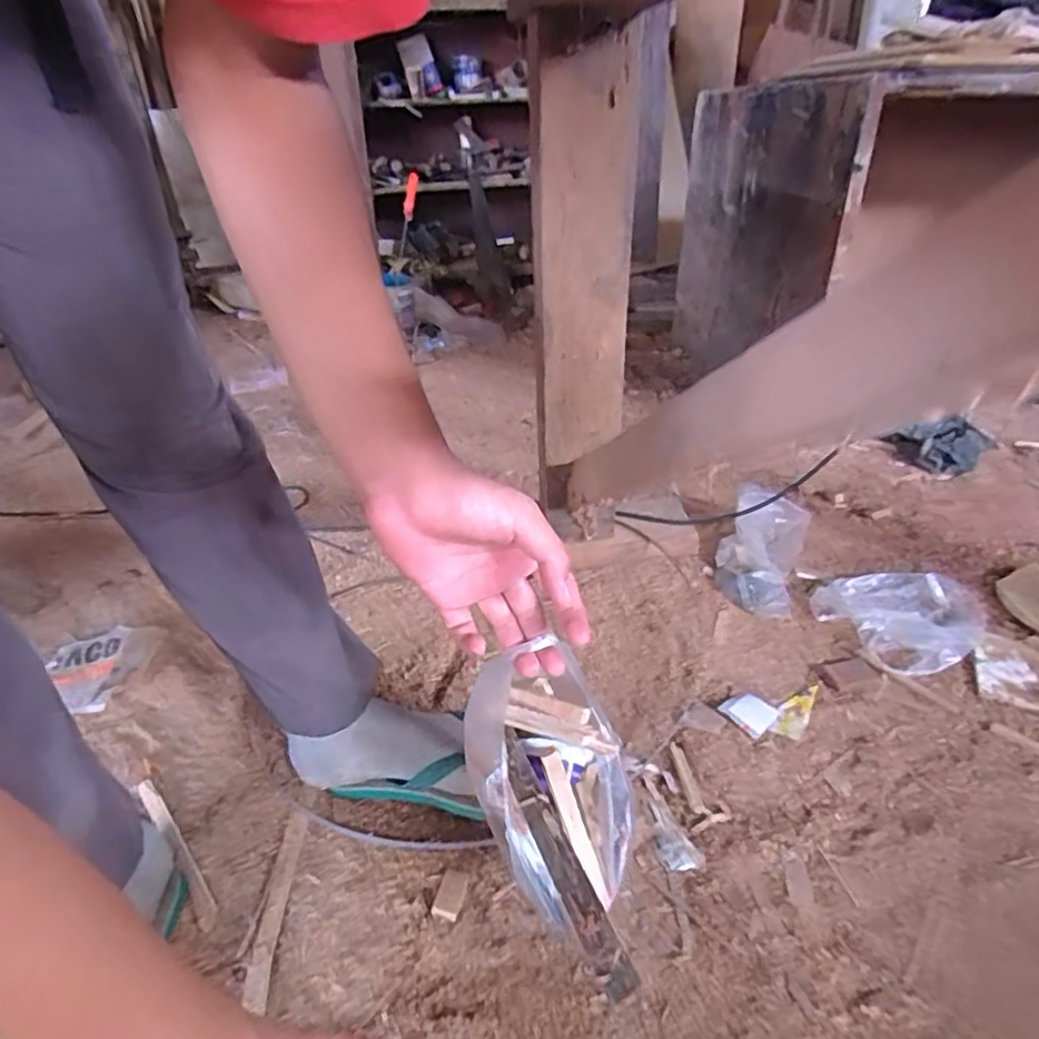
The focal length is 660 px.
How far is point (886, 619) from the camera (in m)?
0.94
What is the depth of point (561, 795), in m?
0.41
